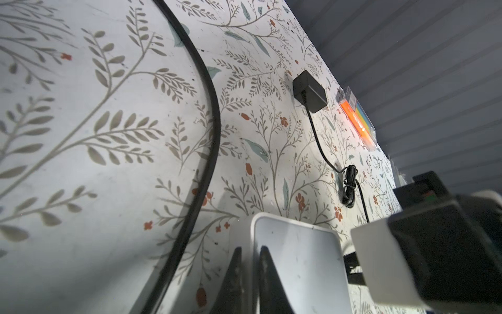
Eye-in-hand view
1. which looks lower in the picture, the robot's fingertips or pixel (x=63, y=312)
pixel (x=63, y=312)
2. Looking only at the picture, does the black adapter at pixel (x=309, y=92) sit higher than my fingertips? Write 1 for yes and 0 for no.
1
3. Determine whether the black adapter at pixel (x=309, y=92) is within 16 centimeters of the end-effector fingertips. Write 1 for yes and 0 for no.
0
